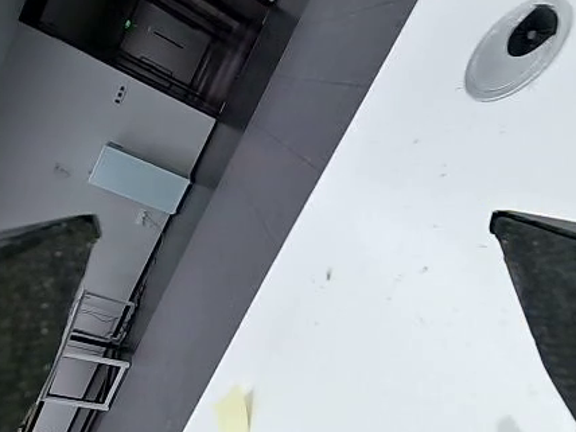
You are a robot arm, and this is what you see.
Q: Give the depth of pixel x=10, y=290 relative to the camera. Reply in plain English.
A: Pixel x=10, y=290 is at a depth of 7.0 cm.
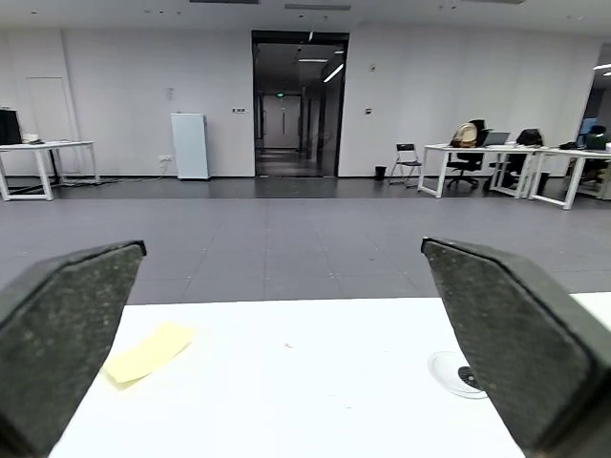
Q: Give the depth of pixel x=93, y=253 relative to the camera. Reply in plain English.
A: Pixel x=93, y=253 is at a depth of 7.5 cm.
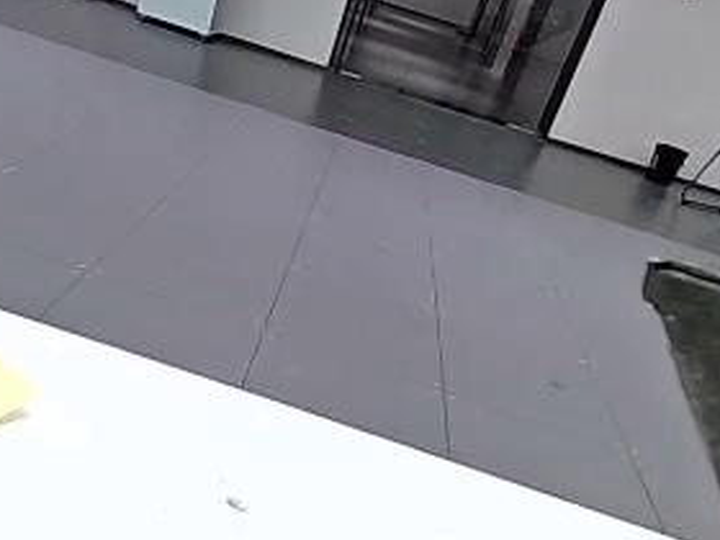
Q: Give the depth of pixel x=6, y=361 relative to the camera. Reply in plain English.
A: Pixel x=6, y=361 is at a depth of 40.1 cm.
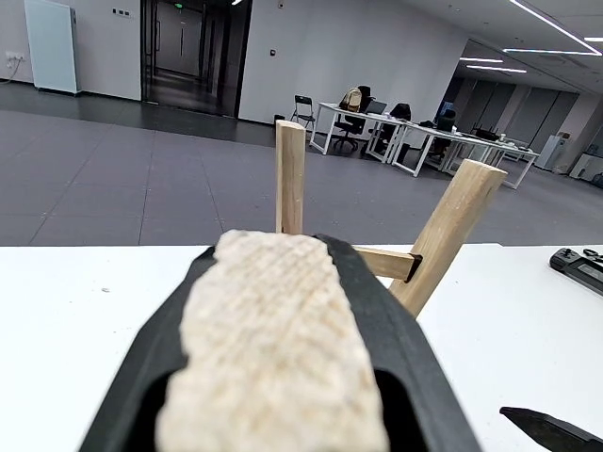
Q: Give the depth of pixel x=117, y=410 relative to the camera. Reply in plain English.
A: Pixel x=117, y=410 is at a depth of 4.9 cm.
